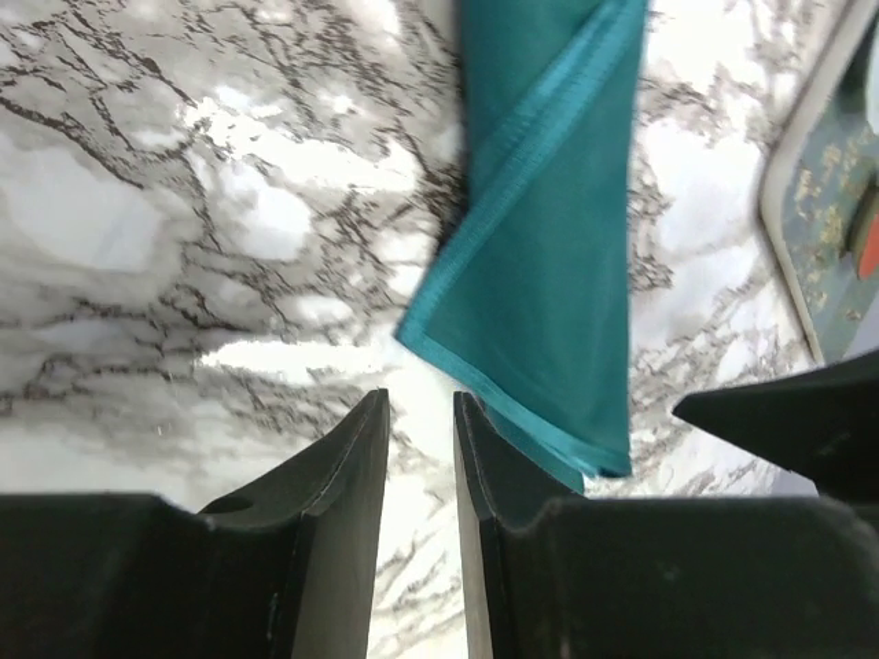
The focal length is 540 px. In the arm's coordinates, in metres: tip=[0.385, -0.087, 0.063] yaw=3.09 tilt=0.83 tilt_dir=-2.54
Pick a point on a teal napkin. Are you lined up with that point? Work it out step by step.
Teal napkin: pixel (519, 308)
Where the gripper would land if it went straight down: (334, 350)
Gap right in the image ~ 0.057 m
Gap up in the image ~ 0.010 m
Image right, in the arm's axes = (cos(yaw), sin(yaw)) = (cos(3.09), sin(3.09)) = (-0.999, 0.052)
Image up, in the arm's axes = (-sin(yaw), cos(yaw)) = (-0.052, -0.999)
Move = gap right * image right + gap up * image up = 0.057 * (-0.999, 0.052) + 0.010 * (-0.052, -0.999) = (-0.057, -0.007) m
New position = tip + move = (0.385, -0.087) + (-0.057, -0.007) = (0.328, -0.094) m
Length of the move = sqrt((-0.057)**2 + (-0.007)**2) = 0.057 m
Lined up (within 0.02 m)? 0.057 >= 0.02, so no
